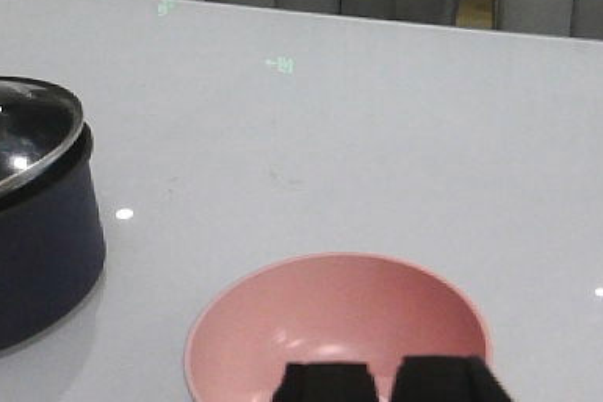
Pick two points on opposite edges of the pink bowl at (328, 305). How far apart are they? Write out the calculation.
Real size ≈ 14.2 cm
Edges: (188, 387), (458, 290)
Size in pixels = √((458 - 188)² + (387 - 290)²) = 287 px
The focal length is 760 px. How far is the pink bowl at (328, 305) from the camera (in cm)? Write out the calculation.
Depth = focal length × real size / size in pixels = 760 × 14.2 / 287 = 37.6 cm
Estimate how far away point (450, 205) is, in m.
0.554
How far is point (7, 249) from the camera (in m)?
0.392
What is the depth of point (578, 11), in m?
1.165
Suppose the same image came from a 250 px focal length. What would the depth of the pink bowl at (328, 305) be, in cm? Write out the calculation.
Depth = focal length × real size / size in pixels = 250 × 14.2 / 287 = 12.4 cm
